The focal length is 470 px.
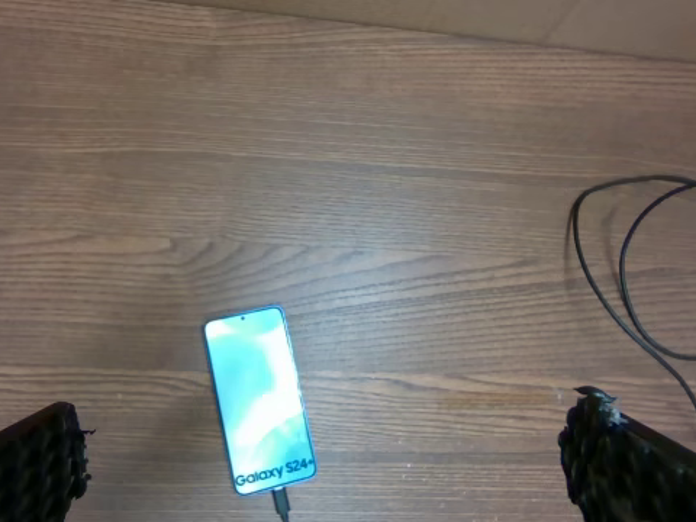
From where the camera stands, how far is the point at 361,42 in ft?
1.70

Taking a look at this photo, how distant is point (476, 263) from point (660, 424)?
0.25 m

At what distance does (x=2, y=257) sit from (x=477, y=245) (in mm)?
461

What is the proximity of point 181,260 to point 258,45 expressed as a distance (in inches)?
9.57

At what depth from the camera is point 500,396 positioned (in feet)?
1.57

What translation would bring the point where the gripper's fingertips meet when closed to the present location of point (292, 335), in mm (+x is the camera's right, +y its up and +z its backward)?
(-45, -37, -351)

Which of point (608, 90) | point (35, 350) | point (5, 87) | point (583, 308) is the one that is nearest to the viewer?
point (35, 350)

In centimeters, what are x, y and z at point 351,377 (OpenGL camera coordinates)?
(0.3, -11.1, -45.1)

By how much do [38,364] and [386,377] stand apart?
1.042 feet

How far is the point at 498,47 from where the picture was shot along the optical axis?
55.5 centimetres

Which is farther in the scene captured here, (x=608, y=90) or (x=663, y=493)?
(x=608, y=90)

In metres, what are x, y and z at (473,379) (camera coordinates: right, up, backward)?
(0.123, -0.117, -0.477)

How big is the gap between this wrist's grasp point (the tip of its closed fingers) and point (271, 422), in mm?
350

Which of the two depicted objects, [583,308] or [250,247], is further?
[583,308]

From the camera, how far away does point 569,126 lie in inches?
21.82

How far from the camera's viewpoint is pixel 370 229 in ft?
1.58

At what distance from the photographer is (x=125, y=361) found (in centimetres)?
41.0

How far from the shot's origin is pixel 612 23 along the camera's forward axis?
21.16 inches

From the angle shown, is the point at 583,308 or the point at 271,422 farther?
the point at 583,308

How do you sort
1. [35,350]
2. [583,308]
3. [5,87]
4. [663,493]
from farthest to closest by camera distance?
[583,308] > [5,87] > [35,350] > [663,493]

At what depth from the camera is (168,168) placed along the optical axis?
450mm

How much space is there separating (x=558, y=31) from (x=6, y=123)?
589 millimetres

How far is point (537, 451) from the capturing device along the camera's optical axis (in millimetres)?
478

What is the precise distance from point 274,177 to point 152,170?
0.12 m

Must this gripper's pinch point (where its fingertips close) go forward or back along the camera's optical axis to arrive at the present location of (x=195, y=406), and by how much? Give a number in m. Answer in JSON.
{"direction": "forward", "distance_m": 0.322}

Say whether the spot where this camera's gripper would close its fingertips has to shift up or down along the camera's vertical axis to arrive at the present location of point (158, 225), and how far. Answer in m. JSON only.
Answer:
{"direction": "up", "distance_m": 0.068}

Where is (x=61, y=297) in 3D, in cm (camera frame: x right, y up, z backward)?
(-26.1, -3.4, -40.8)
